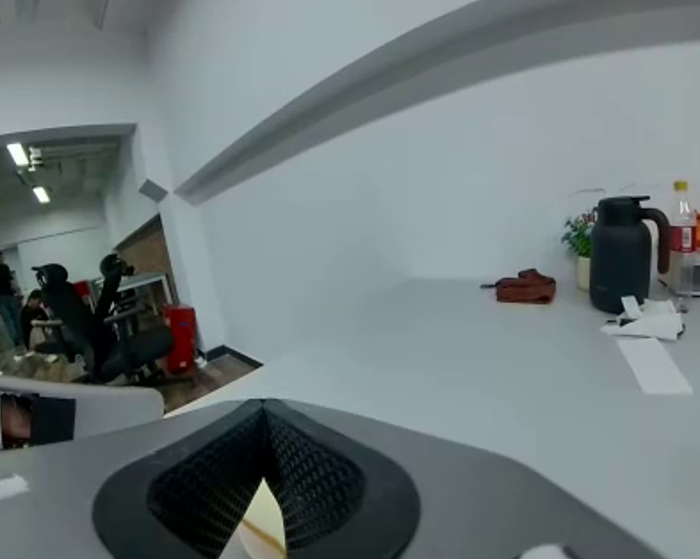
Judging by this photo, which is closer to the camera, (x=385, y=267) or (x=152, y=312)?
(x=385, y=267)

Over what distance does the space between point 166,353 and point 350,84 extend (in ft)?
5.630

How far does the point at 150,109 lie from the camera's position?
1476mm

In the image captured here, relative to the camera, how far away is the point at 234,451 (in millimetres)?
82

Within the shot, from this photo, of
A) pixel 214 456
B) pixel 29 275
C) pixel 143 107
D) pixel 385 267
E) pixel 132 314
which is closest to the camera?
pixel 214 456

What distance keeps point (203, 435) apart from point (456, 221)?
878 mm

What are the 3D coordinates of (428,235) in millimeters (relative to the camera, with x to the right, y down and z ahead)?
(258, -139, 899)

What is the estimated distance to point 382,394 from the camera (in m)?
0.386

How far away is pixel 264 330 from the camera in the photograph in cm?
162.5

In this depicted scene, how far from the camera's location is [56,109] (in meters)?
0.906

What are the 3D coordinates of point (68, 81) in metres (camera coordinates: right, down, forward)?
(-1.895, -1.461, 0.926)

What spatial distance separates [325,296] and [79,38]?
8.831 ft

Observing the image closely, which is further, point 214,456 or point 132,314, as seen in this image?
point 132,314

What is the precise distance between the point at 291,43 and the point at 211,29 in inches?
27.06

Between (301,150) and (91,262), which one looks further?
(91,262)

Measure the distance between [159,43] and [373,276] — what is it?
2299mm

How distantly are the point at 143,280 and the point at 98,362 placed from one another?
157.0 cm

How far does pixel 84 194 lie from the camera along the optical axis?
3.168 metres

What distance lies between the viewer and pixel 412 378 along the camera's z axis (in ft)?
1.371

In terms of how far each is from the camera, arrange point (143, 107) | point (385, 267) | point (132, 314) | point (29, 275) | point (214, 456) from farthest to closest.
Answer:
1. point (29, 275)
2. point (143, 107)
3. point (132, 314)
4. point (385, 267)
5. point (214, 456)

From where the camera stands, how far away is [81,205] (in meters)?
3.135

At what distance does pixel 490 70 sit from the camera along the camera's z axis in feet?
2.079

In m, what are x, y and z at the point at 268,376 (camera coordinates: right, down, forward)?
(-0.135, 0.172, 0.442)
